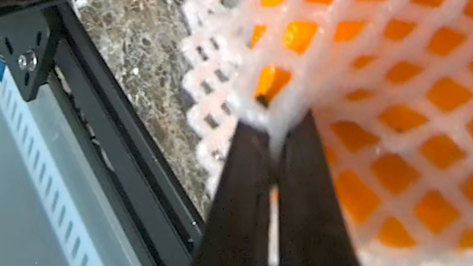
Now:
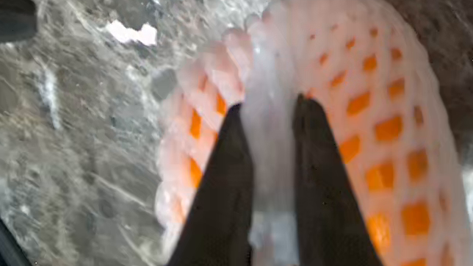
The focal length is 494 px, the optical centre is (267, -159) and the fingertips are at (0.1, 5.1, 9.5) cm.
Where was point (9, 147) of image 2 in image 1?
[124, 17]
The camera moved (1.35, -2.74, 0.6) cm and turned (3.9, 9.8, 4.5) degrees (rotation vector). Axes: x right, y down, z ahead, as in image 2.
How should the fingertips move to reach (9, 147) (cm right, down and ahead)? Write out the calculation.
Match in image 1: (124, 17)
Lens distortion: small, but non-square pixels can throw off triangulation
Depth by eye ≈ 26.8 cm
Right of the camera ≈ -14.1 cm
Down from the camera ≈ 15.5 cm
From the fingertips = (right, down, depth) − fingertips = (-14.1, 15.5, 26.8) − (0.1, 5.1, 9.5) = (-14.2, 10.4, 17.3) cm
Between the fingers? no
